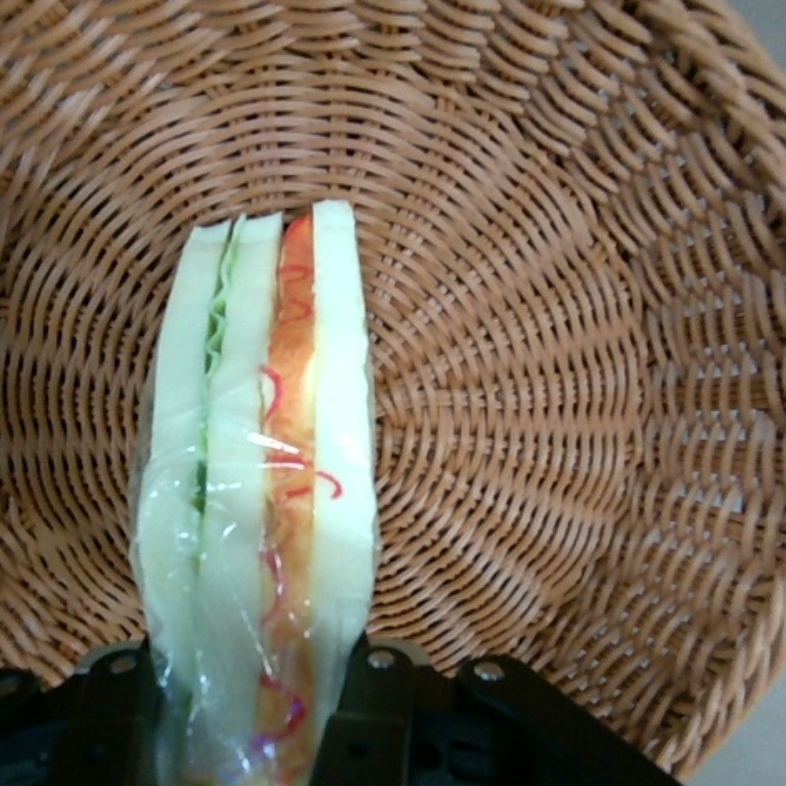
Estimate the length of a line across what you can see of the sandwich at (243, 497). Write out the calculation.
Real size ~ 4.9 cm
Edges: (139, 497), (375, 497)
Size in pixels = 375 - 139 = 236 px
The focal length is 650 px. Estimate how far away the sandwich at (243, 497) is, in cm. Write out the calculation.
Distance = focal length * real size / size in pixels = 650 * 4.9 / 236 = 13.5 cm
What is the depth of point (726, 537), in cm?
18.8
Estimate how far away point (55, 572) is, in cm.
21.9
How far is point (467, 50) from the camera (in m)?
0.18
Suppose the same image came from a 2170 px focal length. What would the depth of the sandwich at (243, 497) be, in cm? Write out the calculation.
Distance = focal length * real size / size in pixels = 2170 * 4.9 / 236 = 45.1 cm
